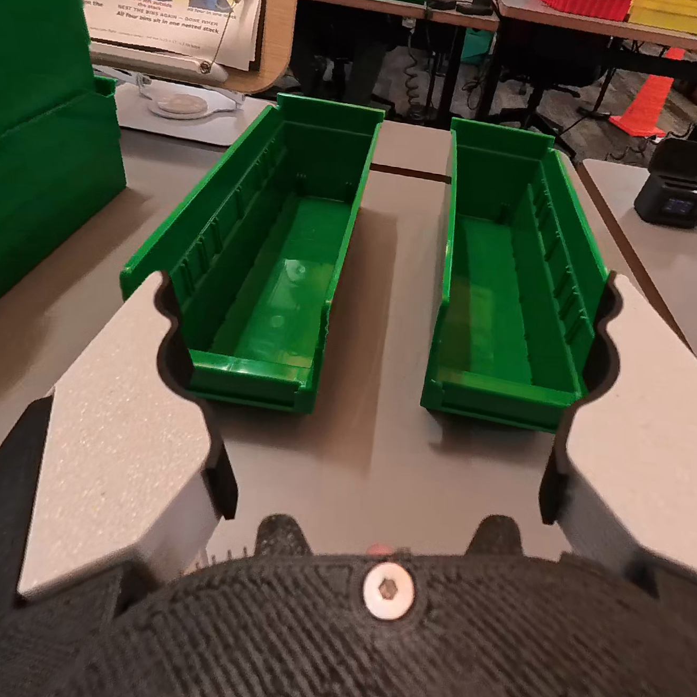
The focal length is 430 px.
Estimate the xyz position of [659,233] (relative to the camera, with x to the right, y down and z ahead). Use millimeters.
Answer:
(393, -148, 483)

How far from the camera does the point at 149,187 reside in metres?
0.449

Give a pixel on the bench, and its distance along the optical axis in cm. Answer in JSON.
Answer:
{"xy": [386, 335], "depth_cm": 33.8}

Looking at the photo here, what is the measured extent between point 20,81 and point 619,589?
1.354 ft

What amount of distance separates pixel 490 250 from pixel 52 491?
0.417 metres

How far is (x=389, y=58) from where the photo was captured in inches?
118.96

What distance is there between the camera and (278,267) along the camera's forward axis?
379mm

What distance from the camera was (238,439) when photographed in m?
0.277

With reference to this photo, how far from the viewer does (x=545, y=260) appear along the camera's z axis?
13.07 inches

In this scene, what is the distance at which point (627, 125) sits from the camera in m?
2.612

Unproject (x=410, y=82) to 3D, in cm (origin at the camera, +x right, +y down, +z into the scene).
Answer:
(43.8, -185.1, 267.1)

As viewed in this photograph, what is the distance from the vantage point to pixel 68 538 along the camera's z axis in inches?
2.62

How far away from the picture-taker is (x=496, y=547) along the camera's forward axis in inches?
2.35
